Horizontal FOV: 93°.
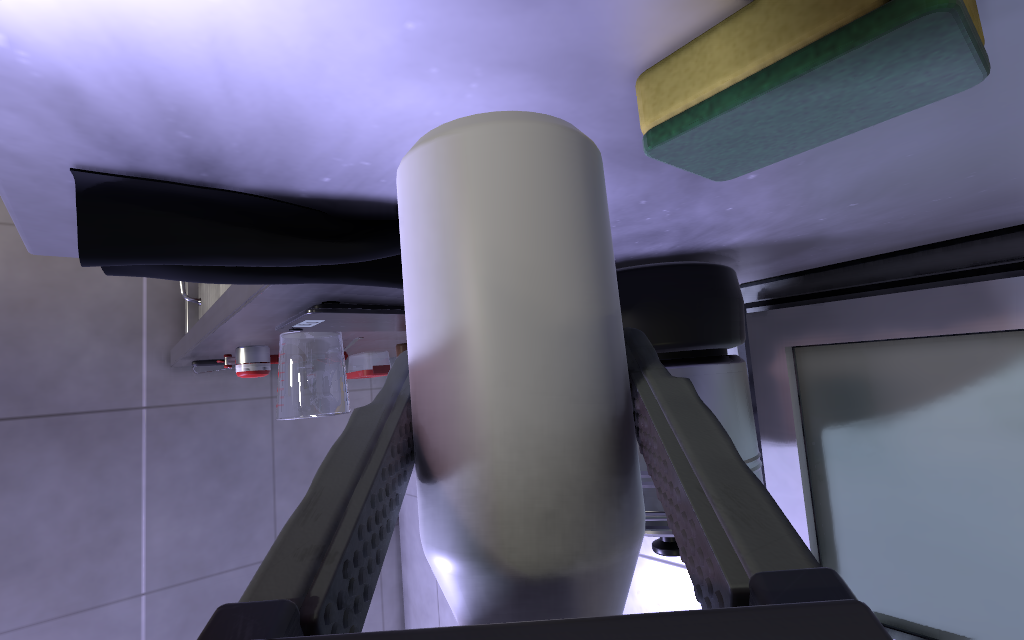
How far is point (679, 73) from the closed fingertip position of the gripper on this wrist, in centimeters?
11.8

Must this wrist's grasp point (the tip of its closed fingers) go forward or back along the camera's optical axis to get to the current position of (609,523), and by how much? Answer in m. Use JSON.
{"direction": "back", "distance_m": 0.058}

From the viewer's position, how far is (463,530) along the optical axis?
108 millimetres

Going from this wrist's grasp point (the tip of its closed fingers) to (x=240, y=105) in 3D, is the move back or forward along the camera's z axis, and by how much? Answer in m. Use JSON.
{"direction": "forward", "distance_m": 0.023}

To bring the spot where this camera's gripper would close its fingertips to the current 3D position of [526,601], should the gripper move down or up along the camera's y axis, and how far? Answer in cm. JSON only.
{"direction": "down", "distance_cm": 4.7}

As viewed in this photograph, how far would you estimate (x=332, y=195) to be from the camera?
0.931ft

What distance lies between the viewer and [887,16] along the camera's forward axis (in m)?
0.130

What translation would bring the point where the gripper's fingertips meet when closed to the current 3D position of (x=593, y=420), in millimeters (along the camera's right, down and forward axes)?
(15, 9, -56)

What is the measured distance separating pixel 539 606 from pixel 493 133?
106mm

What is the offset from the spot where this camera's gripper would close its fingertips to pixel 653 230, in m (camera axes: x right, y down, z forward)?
(0.116, -0.089, 0.247)

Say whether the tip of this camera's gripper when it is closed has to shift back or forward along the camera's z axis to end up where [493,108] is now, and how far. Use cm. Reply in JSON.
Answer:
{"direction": "forward", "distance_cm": 4.1}

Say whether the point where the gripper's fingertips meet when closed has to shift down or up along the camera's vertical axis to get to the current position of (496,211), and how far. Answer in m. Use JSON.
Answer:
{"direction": "up", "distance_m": 0.039}

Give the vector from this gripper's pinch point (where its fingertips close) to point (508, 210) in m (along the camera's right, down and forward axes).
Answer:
(-0.004, -0.039, -0.055)

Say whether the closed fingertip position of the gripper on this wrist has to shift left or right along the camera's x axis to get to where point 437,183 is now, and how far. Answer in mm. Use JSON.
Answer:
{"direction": "left", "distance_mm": 21}

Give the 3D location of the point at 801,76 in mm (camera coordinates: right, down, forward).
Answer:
(87, -73, 148)

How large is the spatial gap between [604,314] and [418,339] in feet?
0.151

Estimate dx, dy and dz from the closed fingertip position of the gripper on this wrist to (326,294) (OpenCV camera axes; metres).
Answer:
(-0.213, -0.043, 0.388)

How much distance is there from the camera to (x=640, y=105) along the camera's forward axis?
19.2 cm

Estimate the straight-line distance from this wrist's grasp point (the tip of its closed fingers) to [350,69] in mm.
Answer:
120

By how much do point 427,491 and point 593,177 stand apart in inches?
3.48
